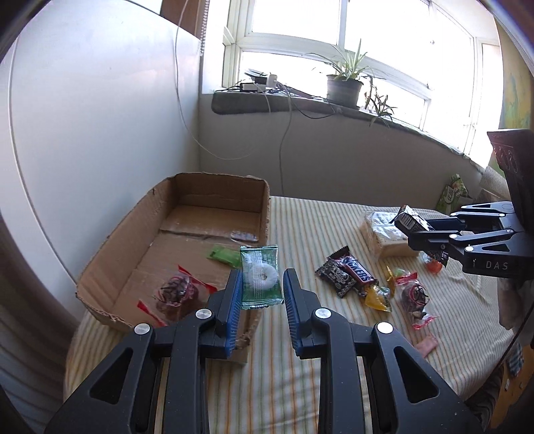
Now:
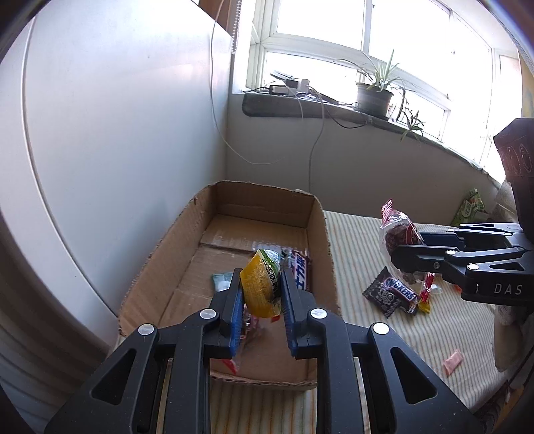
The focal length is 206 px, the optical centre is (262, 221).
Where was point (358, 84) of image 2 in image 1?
[328, 76]
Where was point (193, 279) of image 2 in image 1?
[150, 261]
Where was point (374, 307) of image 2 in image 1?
[327, 286]
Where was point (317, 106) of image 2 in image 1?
[284, 100]
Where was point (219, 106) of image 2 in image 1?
[188, 106]
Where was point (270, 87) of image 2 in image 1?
[240, 85]
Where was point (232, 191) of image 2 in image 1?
[190, 182]
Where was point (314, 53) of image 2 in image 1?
[289, 50]
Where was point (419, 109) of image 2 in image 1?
[398, 99]
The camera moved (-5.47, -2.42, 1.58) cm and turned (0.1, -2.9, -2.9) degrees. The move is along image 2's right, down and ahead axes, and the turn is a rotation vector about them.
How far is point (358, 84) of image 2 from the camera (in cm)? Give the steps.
Match in image 1: (328, 76)
Lens distortion: too large to triangulate
Depth: about 57.2 cm
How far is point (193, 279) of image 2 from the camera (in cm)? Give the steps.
Match in image 1: (150, 261)
Lens distortion: too large to triangulate
Depth: about 23.0 cm
